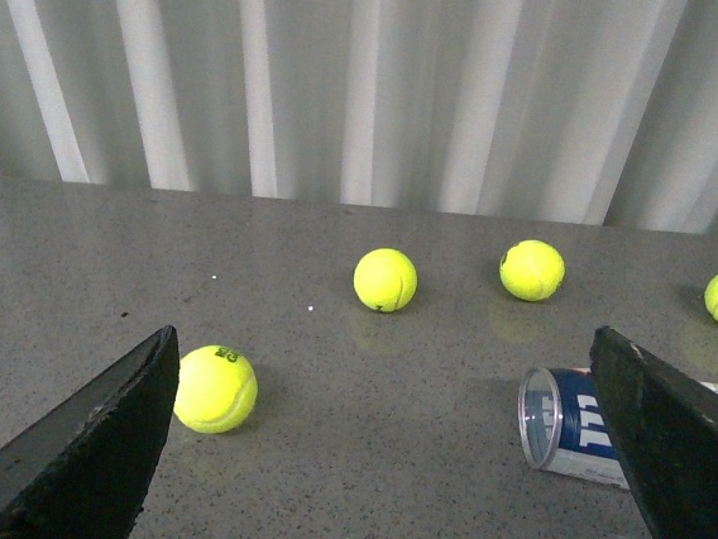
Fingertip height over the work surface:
27.6 centimetres
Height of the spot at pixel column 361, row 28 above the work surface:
25.1 centimetres
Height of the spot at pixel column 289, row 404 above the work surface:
0.0 centimetres
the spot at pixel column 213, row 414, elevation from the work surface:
3.5 centimetres
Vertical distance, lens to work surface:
34.6 centimetres
